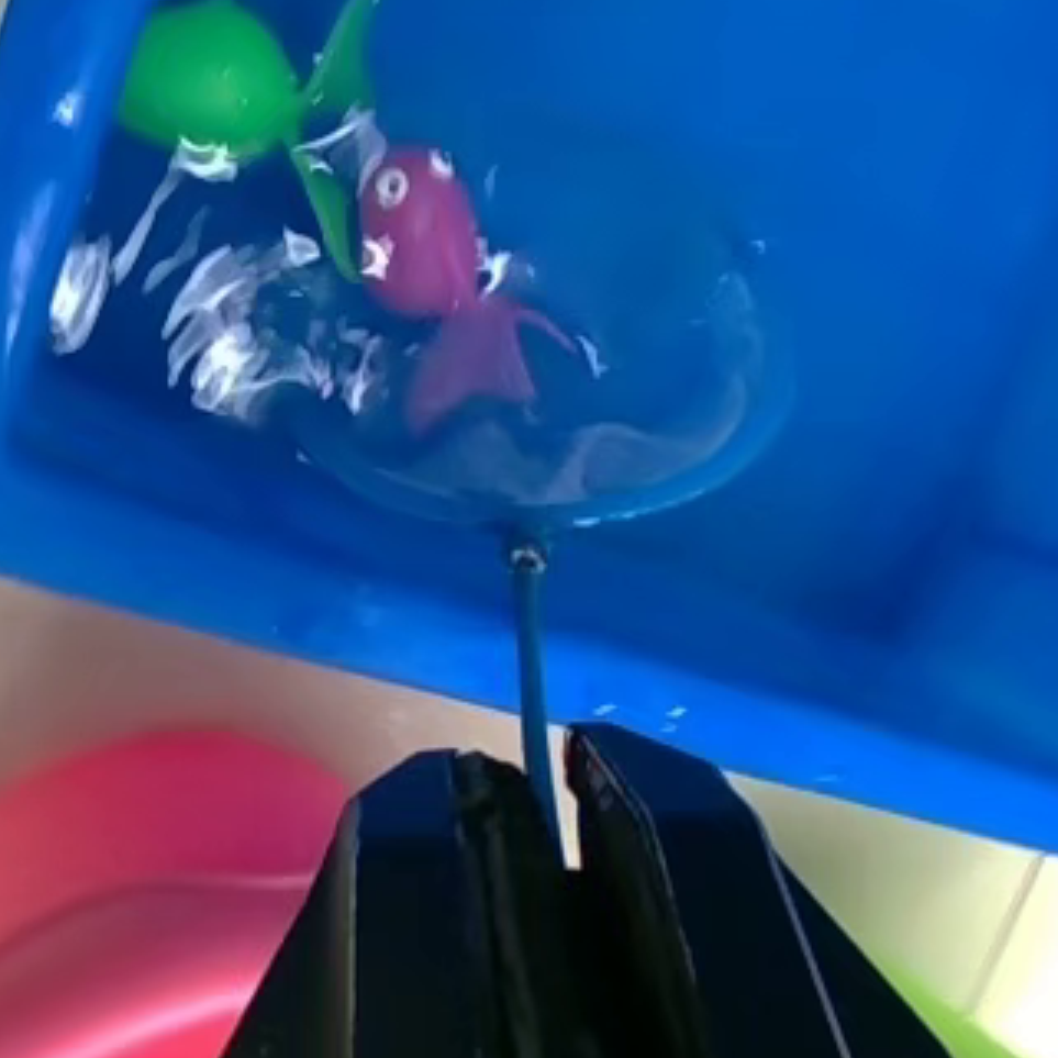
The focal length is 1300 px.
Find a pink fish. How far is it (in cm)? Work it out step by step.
Position in the image: (436, 248)
Opposite edges: (416, 149), (495, 397)
Size in pixels = √((495 − 416)² + (397 − 149)²) = 260 px
Real size ≈ 3.8 cm
Depth = focal length × real size ÷ size in pixels = 1300 × 3.8 ÷ 260 = 19.0 cm
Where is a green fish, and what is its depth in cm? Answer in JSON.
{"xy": [215, 70], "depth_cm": 16.5}
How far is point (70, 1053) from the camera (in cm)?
12.8
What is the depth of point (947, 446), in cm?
24.4
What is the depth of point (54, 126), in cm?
11.0
